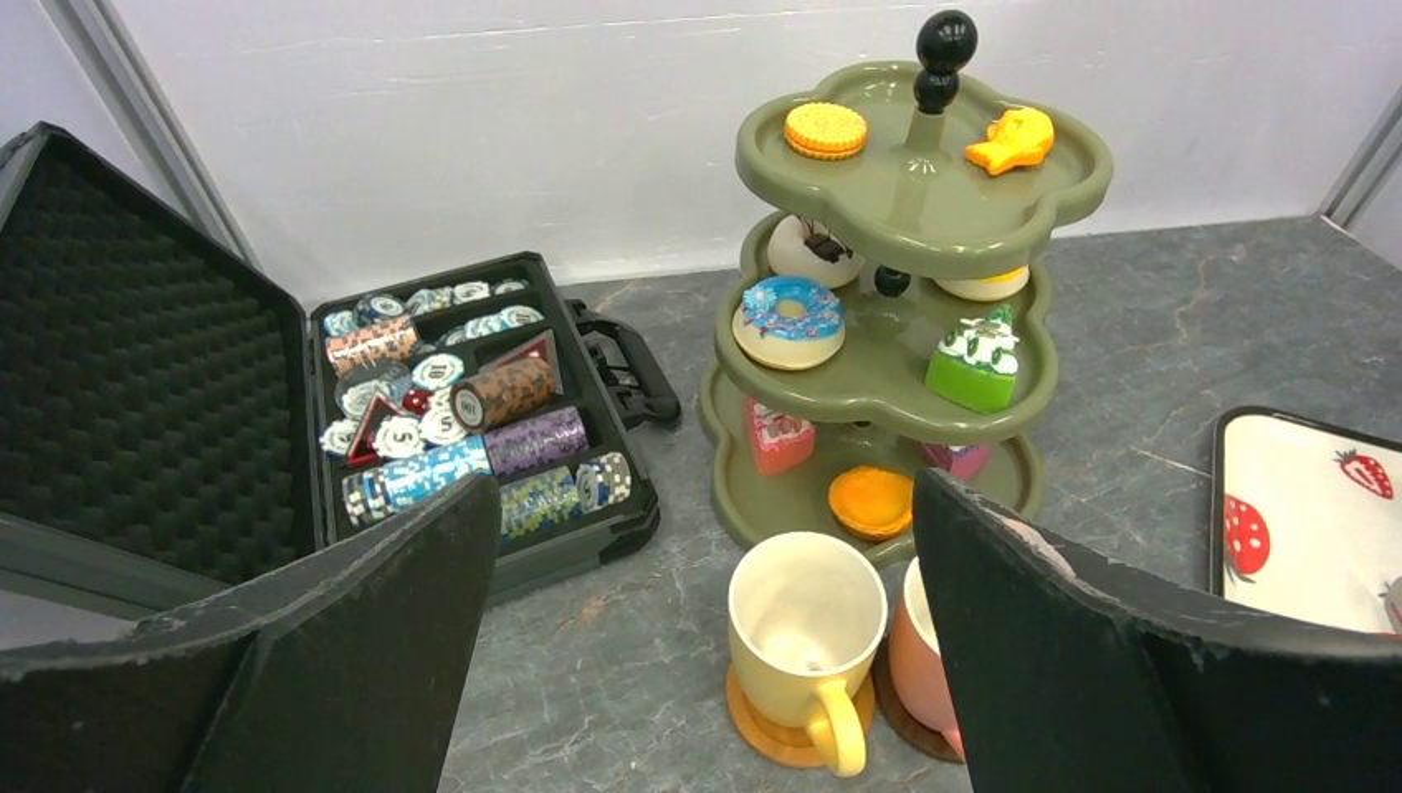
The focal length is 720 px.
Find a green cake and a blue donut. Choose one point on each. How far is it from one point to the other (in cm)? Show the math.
Green cake: at (971, 375), depth ≈ 40.9 cm
Blue donut: at (815, 326), depth ≈ 43.1 cm
Offset across the image ≈ 9.1 cm
Depth offset = 43.1 - 40.9 = 2.2 cm
Straight-line distance = √(offset across the image² + depth offset²) = √(9.1² + 2.2²) = 9.4 cm
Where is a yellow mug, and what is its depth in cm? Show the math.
Position in the image: (805, 602)
Edges: (789, 726), (818, 533)
Size in the image = √((818 - 789)² + (726 - 533)²) = 195 px
Actual size ≈ 10.1 cm
Depth = focal length × actual size / size in the image = 720 × 10.1 / 195 = 37.3 cm
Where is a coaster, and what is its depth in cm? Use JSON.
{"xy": [781, 744], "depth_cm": 40.8}
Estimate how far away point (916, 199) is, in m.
0.370
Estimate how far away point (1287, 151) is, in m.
0.764
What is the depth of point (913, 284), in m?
0.491
